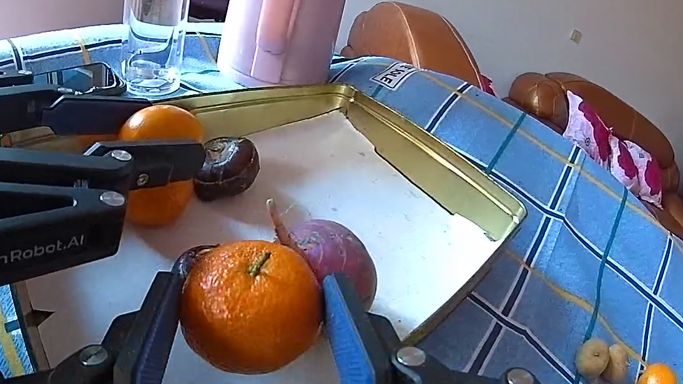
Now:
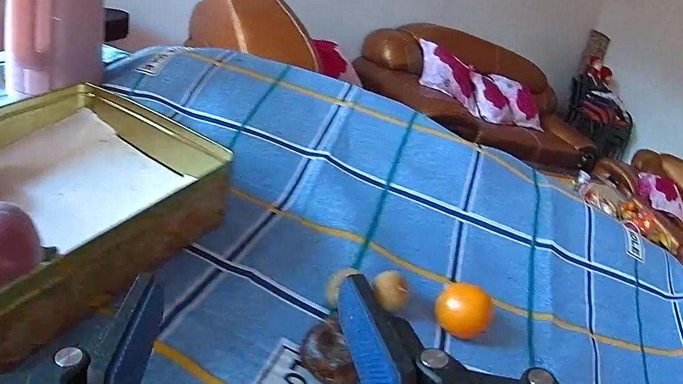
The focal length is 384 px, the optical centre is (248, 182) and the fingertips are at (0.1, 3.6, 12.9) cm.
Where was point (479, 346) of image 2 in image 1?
out of view
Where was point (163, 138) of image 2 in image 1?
[434, 169]
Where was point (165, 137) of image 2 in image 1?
[440, 169]
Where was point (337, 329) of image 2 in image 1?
out of view
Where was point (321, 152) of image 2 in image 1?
[558, 213]
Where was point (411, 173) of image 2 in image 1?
[622, 250]
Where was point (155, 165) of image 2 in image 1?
[422, 195]
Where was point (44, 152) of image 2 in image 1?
[296, 152]
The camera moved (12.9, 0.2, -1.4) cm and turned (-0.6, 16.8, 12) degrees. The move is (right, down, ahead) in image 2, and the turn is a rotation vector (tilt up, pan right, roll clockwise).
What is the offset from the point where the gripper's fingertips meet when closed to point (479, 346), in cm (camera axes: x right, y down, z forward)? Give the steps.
Same point in image 1: out of view, so can't triangulate
Depth by eye ≈ 20.8 cm
Right of the camera ≈ 15.6 cm
Down from the camera ≈ 11.1 cm
Offset = (right, down, depth) - fingertips = (15.6, 11.1, 20.8) - (0.1, 3.6, 12.9) = (15.5, 7.5, 7.9) cm
Is that point where the fingertips would close? no
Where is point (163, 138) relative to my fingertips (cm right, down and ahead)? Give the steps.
Same point in image 1: (434, 169)
Lens distortion: too large to triangulate
Depth by eye ≈ 31.7 cm
Right of the camera ≈ -7.2 cm
Down from the camera ≈ -3.7 cm
Offset = (right, down, depth) - fingertips = (-7.2, -3.7, 31.7) - (0.1, 3.6, 12.9) = (-7.3, -7.3, 18.8) cm
Is that point where the fingertips would close? no
